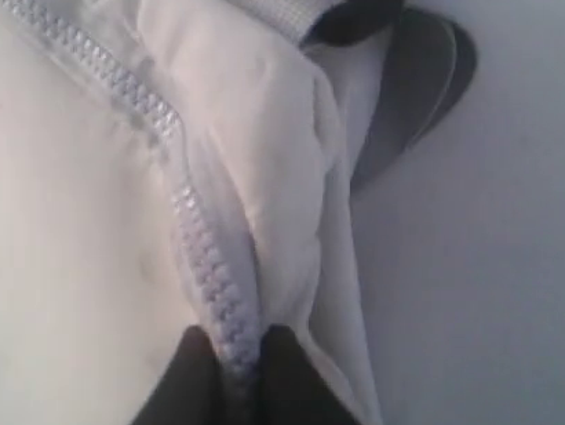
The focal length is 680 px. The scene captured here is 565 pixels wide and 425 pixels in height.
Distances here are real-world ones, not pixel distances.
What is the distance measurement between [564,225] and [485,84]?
4.5 centimetres

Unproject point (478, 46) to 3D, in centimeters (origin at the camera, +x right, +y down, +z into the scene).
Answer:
(5.6, -4.7, 20.1)

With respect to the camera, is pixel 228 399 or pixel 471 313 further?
pixel 471 313

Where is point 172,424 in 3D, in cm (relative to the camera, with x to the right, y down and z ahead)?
(-1.4, 2.7, 8.5)

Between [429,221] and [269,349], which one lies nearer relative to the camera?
[269,349]

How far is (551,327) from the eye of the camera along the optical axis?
17.9 centimetres

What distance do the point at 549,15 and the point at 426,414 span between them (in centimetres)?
11.3

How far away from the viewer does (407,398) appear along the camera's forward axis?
0.188 meters

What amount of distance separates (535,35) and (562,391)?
0.312ft

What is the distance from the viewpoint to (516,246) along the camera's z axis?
0.186 meters

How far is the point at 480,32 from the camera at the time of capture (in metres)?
0.202

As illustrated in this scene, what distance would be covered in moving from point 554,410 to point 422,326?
0.037 meters

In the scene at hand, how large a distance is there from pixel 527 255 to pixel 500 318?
0.018 metres

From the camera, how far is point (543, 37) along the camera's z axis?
195 millimetres

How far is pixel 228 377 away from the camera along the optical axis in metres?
0.100

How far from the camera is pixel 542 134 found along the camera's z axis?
0.189m

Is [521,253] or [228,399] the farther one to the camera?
[521,253]

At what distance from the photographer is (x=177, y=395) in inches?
3.62

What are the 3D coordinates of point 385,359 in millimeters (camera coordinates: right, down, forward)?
(28, 41, 191)

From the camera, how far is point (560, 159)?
186mm
